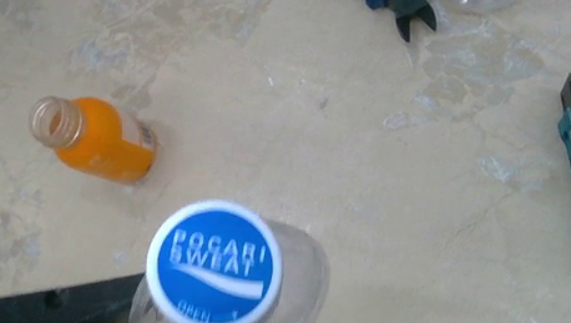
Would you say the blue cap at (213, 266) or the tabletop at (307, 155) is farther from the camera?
the tabletop
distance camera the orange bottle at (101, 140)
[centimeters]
43 cm
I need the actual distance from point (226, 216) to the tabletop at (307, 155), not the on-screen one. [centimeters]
34 cm
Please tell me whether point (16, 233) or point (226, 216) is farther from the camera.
point (16, 233)
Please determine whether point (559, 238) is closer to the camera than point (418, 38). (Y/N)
Y
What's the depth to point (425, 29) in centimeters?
45 cm
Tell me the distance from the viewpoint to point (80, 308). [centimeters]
20 cm
